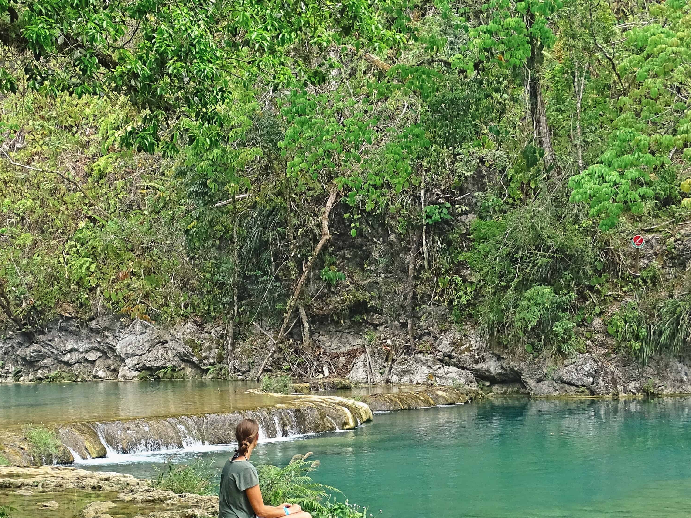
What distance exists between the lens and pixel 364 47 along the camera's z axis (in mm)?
16432

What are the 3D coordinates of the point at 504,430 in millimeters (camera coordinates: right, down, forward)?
(2811, 3044, 16470)

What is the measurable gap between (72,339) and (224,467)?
21.7 metres

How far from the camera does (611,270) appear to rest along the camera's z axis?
71.4 ft

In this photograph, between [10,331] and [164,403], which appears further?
[10,331]

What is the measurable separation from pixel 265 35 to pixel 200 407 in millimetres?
10065

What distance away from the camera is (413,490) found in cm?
1148

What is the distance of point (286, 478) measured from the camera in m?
8.08

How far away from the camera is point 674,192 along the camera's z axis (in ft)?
70.7

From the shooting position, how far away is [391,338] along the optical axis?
78.2 feet

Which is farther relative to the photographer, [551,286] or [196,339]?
[196,339]

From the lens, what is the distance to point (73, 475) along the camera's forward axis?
10.1 metres

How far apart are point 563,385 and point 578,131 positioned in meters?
5.91

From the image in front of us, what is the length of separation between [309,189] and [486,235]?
15.4 ft

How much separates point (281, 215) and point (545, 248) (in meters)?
6.94

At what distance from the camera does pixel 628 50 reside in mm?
21913

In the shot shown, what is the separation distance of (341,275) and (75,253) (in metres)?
8.15

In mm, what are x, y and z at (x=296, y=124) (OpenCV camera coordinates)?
(-1079, -2925, 20597)

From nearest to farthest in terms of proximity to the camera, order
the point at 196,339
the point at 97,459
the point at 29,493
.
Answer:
the point at 29,493 < the point at 97,459 < the point at 196,339

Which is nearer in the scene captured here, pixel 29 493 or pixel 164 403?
pixel 29 493

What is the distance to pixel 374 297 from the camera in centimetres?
2418

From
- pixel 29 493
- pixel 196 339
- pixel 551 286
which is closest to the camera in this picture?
pixel 29 493

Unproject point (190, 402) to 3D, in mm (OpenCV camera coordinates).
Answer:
(-3013, 2793, 17952)
